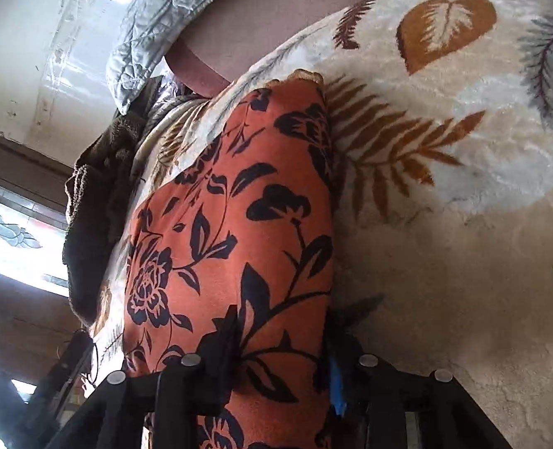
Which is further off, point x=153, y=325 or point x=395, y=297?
point x=153, y=325
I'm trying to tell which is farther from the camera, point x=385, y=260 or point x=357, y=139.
point x=357, y=139
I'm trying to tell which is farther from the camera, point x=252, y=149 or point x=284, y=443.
point x=252, y=149
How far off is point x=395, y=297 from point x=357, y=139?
~11.5 centimeters
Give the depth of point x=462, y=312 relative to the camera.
~9.0 centimeters
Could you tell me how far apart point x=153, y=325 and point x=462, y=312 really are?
~19.9 centimeters
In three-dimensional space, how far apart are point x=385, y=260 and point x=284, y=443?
~10.3 centimeters
